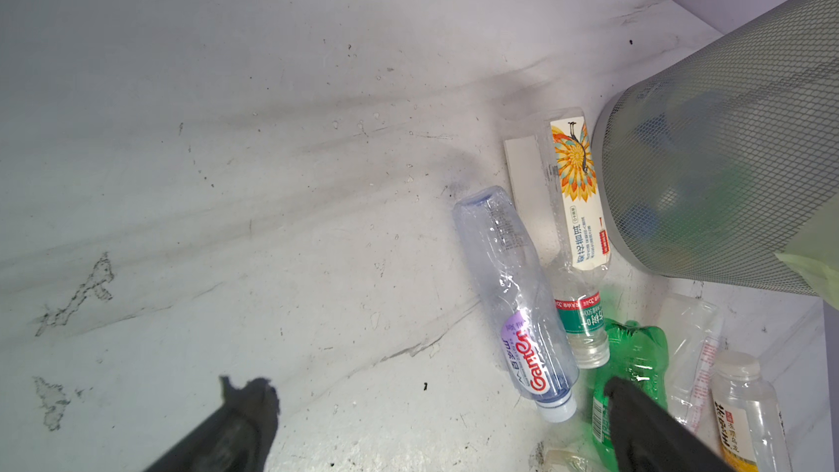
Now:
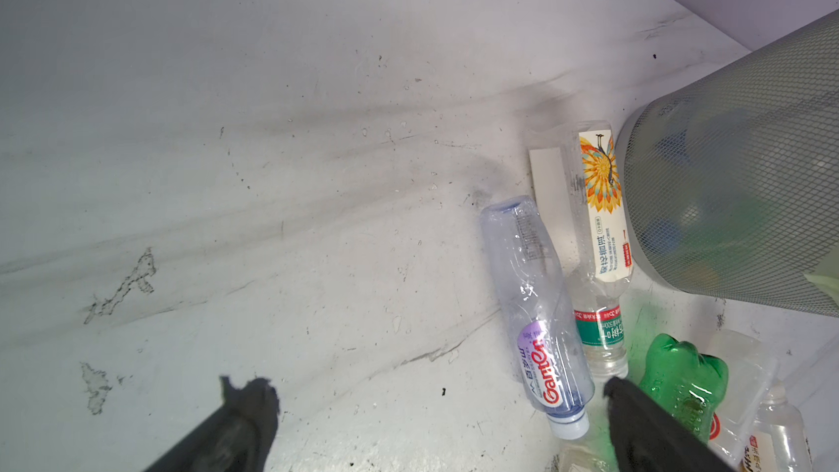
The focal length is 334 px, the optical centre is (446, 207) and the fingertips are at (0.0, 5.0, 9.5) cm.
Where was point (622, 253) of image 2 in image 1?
[599, 241]
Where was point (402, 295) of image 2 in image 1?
[380, 291]
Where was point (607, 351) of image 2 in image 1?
[588, 338]
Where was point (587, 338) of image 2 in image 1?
[569, 326]
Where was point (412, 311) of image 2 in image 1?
[391, 307]
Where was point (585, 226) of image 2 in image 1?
[561, 215]
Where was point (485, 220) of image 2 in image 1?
[459, 214]
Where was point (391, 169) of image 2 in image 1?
[365, 162]
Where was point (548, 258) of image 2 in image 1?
[526, 248]
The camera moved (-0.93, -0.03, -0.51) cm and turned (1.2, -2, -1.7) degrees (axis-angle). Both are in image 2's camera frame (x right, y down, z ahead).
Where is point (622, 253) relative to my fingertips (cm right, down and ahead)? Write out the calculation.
Match in image 1: (599, 241)
Lens distortion: small
Corrected for the turn = (599, 241) rotated by (-1.2, 2, 1.7) degrees = (613, 254)
Disparity in x = 613 - 622 = -9 px, too small to triangulate
Estimated depth ≈ 27.0 cm
Right of the camera ≈ 14.3 cm
Down from the camera ≈ 3.4 cm
From the fingertips = (right, down, depth) - fingertips = (14.3, 3.4, 27.0) - (0.0, 5.0, 9.5) = (14.3, -1.6, 17.5) cm
Is that point where the fingertips would close? no
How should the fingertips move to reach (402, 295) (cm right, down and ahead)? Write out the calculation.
Match in image 1: (380, 291)
Lens distortion: small
Corrected for the turn = (380, 291) rotated by (-1.2, 2, 1.7) degrees = (389, 296)
Disparity in x = 389 - 402 = -13 px
Pixels from centre = 389 - 446 = -57 px
Depth = (focal length * move right - pixels from centre * move ahead) / disparity = (334 * (-0.93) - (-57) * (-0.51)) / (-13) = (-310.62 - 29.07) / (-13) = -339.69 / (-13) = 26.1 cm
Right of the camera ≈ -3.4 cm
Down from the camera ≈ 6.4 cm
From the fingertips = (right, down, depth) - fingertips = (-3.4, 6.4, 26.1) - (0.0, 5.0, 9.5) = (-3.4, 1.4, 16.6) cm
Is that point where the fingertips would close? no
